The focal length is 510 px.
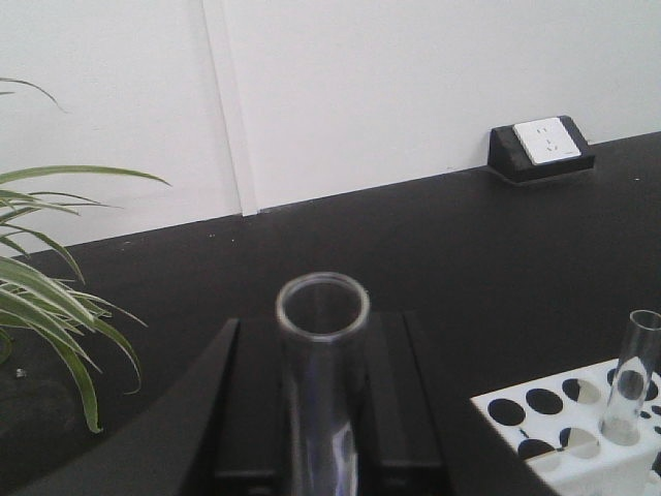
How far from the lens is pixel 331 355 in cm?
8.7

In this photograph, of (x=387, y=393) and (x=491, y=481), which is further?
(x=387, y=393)

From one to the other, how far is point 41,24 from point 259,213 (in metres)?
0.392

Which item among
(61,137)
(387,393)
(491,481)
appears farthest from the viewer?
(61,137)

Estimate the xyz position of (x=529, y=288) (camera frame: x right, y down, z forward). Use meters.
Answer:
(0.246, 0.072, 0.602)

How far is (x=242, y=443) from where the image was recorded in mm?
80

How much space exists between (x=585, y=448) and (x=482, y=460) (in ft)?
0.978

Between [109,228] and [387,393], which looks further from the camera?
[109,228]

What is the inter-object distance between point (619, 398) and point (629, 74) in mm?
796

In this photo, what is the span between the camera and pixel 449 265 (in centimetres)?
66.0

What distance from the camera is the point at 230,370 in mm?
96

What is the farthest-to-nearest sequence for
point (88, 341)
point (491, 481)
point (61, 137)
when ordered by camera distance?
1. point (61, 137)
2. point (88, 341)
3. point (491, 481)

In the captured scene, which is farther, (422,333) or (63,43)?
(63,43)

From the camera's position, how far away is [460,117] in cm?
86.6

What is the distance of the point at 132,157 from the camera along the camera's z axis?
0.757 metres

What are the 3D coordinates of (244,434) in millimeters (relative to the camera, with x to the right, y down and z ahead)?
(-12, 33, 82)

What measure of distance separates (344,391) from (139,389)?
48.3 centimetres

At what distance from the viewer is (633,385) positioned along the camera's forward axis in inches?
11.87

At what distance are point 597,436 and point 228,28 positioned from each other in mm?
637

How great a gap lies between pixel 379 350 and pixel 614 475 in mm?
299

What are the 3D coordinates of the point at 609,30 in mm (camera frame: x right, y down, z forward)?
(486, -330, 861)

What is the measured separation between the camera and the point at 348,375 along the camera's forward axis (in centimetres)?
9.0

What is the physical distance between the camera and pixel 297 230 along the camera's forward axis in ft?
2.539
